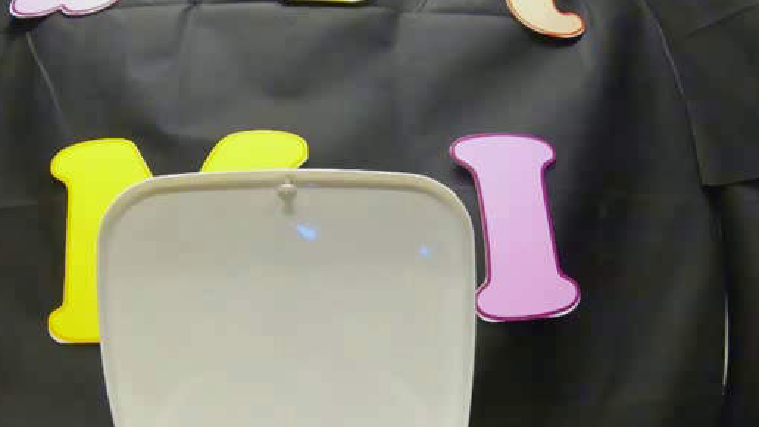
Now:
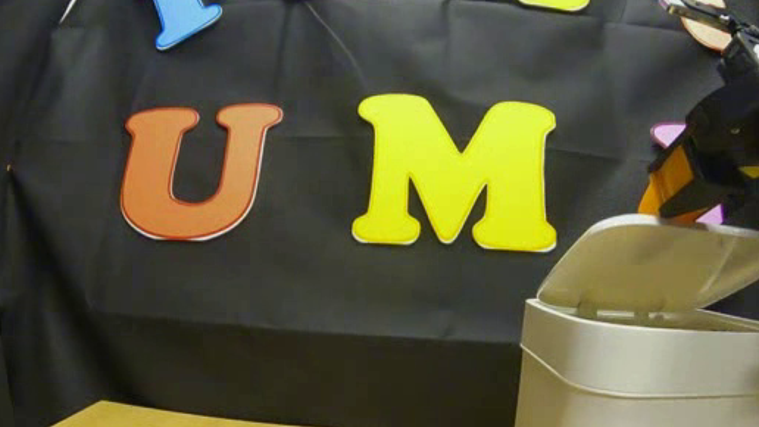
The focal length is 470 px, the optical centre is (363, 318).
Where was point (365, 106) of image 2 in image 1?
[59, 161]
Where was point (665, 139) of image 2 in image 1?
[469, 159]
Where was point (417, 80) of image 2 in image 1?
[127, 117]
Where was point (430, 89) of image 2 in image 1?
[141, 127]
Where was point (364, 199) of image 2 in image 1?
[59, 284]
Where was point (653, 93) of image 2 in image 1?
[458, 100]
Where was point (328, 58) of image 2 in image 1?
[32, 101]
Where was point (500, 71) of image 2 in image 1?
[240, 91]
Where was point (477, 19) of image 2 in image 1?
[222, 27]
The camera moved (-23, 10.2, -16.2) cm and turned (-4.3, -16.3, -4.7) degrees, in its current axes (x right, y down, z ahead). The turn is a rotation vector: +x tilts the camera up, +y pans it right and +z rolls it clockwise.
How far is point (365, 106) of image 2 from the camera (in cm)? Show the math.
In image 1: (59, 161)
Lens distortion: too large to triangulate
Depth: about 72.6 cm
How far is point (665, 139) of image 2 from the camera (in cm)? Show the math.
In image 1: (469, 159)
Lens distortion: too large to triangulate
Depth: about 69.5 cm
